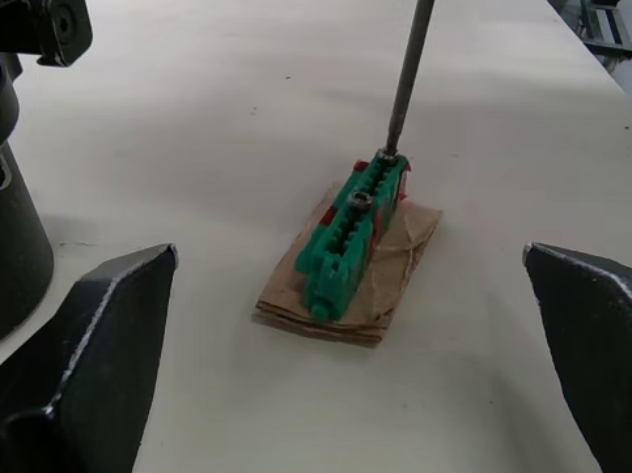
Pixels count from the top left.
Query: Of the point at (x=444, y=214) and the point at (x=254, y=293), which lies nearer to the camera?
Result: the point at (x=254, y=293)
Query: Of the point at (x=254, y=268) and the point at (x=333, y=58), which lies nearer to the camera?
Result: the point at (x=254, y=268)
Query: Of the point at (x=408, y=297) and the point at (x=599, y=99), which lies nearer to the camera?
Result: the point at (x=408, y=297)
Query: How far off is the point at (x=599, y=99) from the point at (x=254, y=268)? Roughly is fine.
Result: 145 millimetres
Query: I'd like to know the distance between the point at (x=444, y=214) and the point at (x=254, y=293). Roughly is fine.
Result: 54 millimetres
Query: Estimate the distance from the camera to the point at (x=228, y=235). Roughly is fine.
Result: 125 millimetres
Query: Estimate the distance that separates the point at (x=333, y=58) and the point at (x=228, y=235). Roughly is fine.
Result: 105 millimetres
